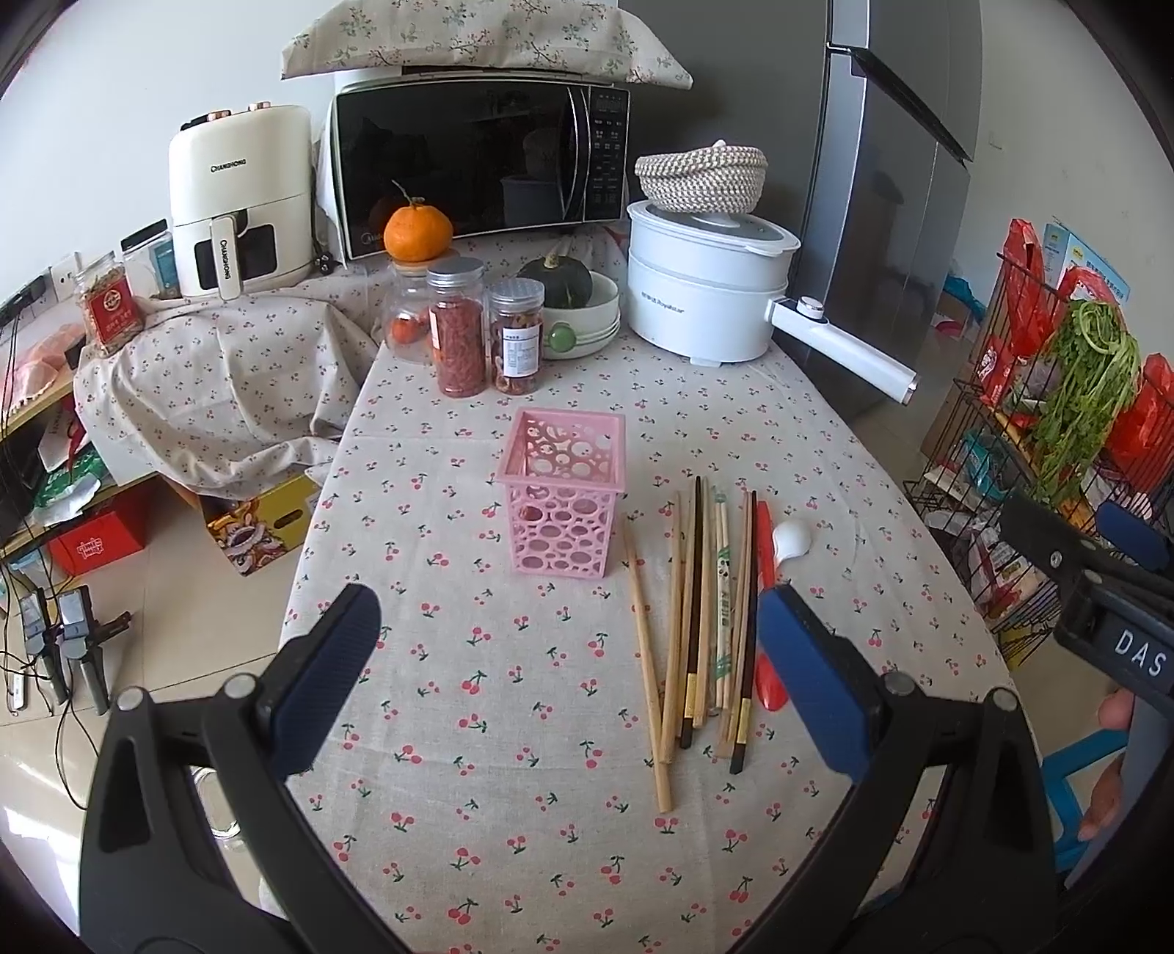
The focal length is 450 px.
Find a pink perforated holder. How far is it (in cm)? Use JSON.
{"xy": [580, 455], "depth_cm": 33.2}
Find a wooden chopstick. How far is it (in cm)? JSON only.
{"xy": [633, 574], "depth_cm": 32.8}
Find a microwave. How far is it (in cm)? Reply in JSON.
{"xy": [503, 153], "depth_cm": 53.2}
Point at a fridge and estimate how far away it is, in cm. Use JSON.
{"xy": [841, 173], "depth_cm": 46.7}
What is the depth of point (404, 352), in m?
0.54
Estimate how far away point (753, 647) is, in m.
0.28
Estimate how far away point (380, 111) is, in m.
0.41
